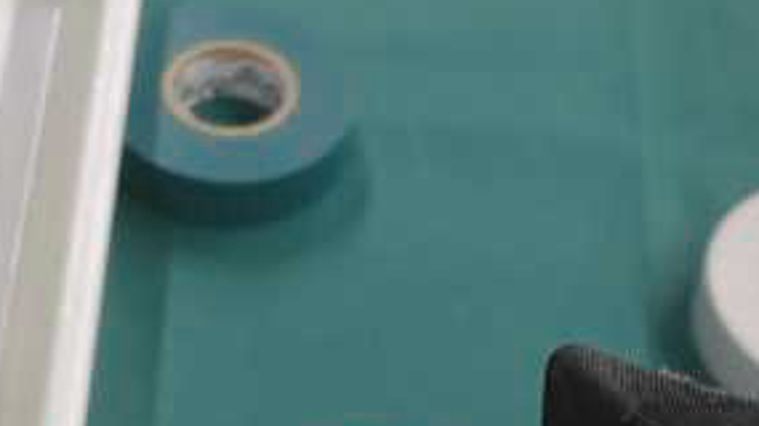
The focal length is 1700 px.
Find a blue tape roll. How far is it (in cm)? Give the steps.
Pixel: (209, 169)
Edge pixels: (155, 89), (340, 164)
Span in the image = sqrt((340 - 155)**2 + (164 - 89)**2) = 200 px
Physical span ~ 5.5 cm
Distance from the camera = focal length * physical span / span in the image = 1700 * 5.5 / 200 = 46.8 cm
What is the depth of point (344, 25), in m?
0.512
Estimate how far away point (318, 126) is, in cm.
46.1
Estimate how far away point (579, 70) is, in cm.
50.4
